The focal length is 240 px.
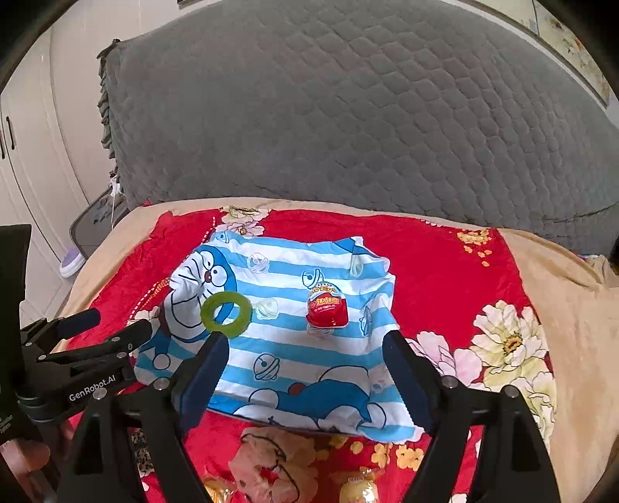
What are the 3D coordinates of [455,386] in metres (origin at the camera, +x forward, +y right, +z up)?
(0.068, 0.055, -0.043)

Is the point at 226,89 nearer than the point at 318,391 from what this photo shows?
No

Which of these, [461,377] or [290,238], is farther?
[290,238]

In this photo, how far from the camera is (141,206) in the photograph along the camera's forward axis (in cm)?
62.1

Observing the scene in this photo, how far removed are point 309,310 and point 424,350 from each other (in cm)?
16.0

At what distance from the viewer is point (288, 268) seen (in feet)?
1.17

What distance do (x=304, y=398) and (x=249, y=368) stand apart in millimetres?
80

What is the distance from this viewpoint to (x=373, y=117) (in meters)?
0.41

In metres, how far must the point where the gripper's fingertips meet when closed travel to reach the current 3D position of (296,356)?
0.17

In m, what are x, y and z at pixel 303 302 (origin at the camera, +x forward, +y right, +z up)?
(0.339, -0.006, -0.046)

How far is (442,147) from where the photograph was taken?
0.41 meters

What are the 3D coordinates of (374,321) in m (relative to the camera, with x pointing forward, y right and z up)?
(0.268, 0.078, -0.061)

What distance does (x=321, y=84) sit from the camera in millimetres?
379

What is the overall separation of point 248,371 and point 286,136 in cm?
46.4

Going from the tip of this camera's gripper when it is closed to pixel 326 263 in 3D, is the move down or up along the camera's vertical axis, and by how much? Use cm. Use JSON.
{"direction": "up", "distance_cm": 4.6}

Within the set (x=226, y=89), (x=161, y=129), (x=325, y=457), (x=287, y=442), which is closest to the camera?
(x=287, y=442)

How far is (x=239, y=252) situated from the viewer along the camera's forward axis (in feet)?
1.19

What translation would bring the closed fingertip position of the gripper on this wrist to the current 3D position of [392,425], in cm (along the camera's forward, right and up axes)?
(4.4, 7.6, -10.6)

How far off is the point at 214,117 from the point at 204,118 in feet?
0.10

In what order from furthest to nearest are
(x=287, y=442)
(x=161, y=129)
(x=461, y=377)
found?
(x=161, y=129) → (x=461, y=377) → (x=287, y=442)

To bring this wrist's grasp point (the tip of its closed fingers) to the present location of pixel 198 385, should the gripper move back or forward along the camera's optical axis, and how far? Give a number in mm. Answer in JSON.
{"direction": "back", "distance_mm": 53}

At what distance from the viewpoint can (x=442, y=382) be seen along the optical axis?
0.07 meters

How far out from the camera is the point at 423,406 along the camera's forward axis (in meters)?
0.07

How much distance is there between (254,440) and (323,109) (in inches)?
21.88

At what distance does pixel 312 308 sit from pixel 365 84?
446mm

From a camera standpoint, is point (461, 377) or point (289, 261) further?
point (289, 261)

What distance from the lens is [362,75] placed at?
0.35 meters
